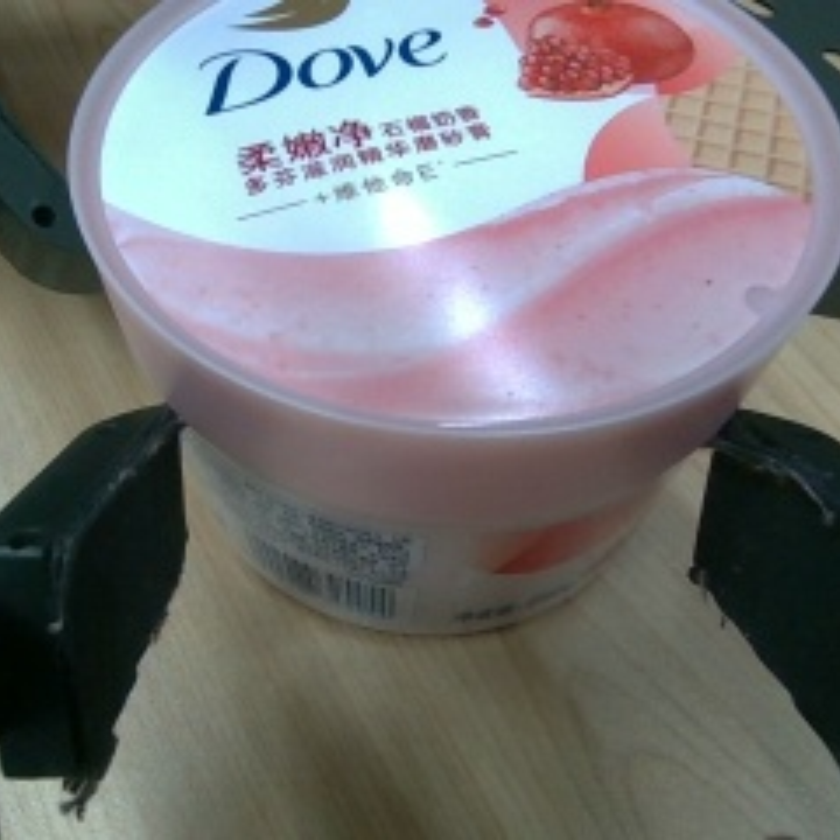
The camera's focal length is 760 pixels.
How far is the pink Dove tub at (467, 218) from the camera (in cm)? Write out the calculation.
Real span ≈ 6.4 cm
Edge pixels: (120, 316), (803, 316)
Apparent span = 803 - 120 = 683 px
Distance = focal length × real span / apparent span = 760 × 6.4 / 683 = 7.1 cm
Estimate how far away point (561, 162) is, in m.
0.08
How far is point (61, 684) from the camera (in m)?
0.06
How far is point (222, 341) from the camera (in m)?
0.07
